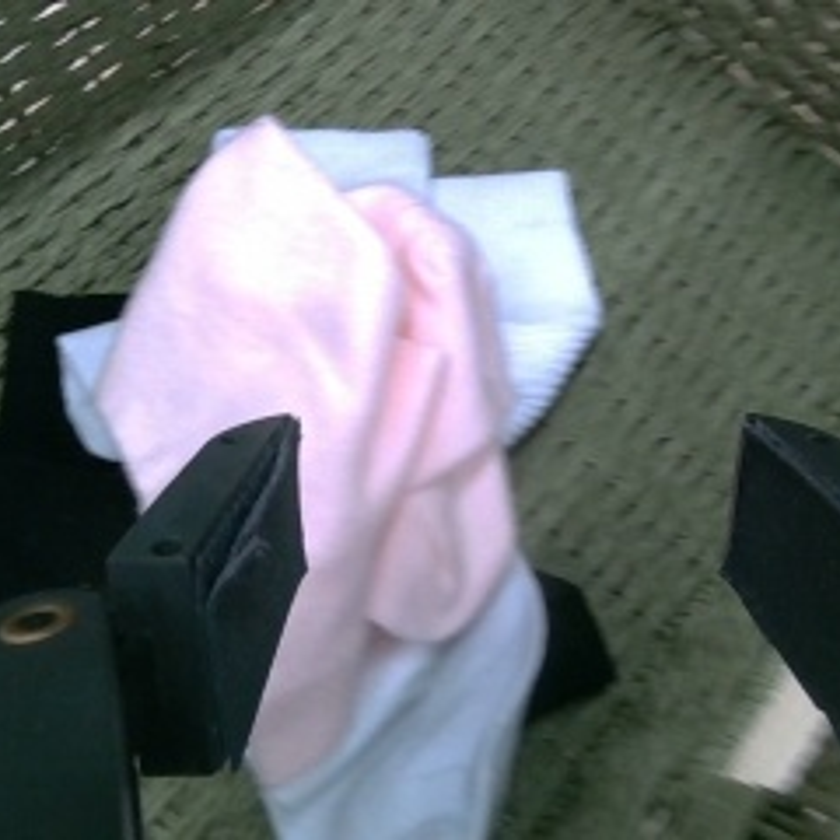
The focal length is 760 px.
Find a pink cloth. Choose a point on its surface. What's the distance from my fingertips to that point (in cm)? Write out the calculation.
Where the fingertips would meet: at (509, 470), depth ≈ 11.4 cm
Pink cloth: at (306, 313), depth ≈ 16.8 cm
Ahead = object depth - fingertip depth = 16.8 - 11.4 = 5.4 cm
Right of the fingertips ≈ -4.0 cm
Down from the fingertips ≈ -3.1 cm
Distance = √(ahead² + right² + down²) = √(5.4² + (-4.0)² + (-3.1)²) = 7.4 cm
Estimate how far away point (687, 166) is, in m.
0.28
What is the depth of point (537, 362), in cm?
22.0
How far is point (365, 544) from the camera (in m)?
0.16
